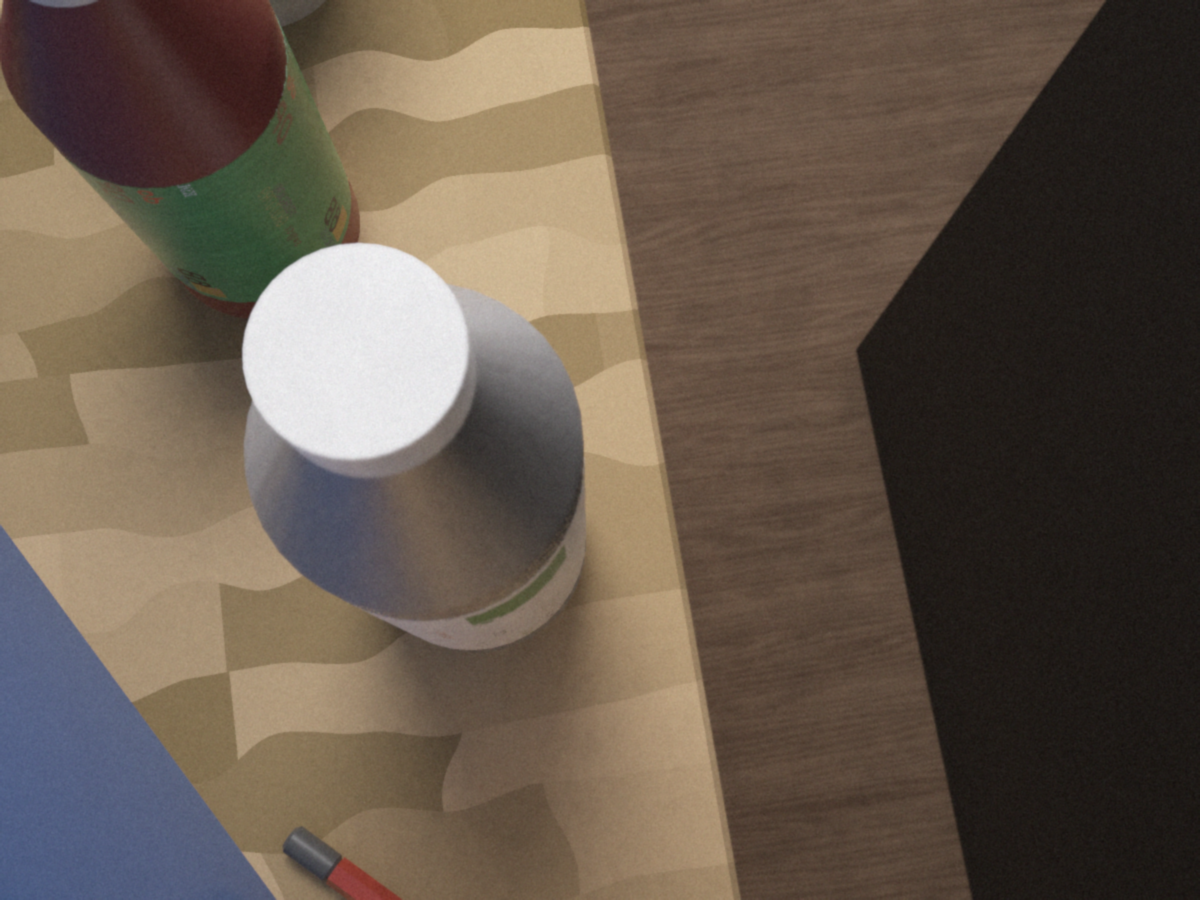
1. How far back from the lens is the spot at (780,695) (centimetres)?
121.0
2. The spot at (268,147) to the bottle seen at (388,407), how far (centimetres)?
14.1
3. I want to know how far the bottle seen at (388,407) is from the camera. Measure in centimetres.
16.4
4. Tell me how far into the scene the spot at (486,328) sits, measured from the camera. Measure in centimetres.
20.3
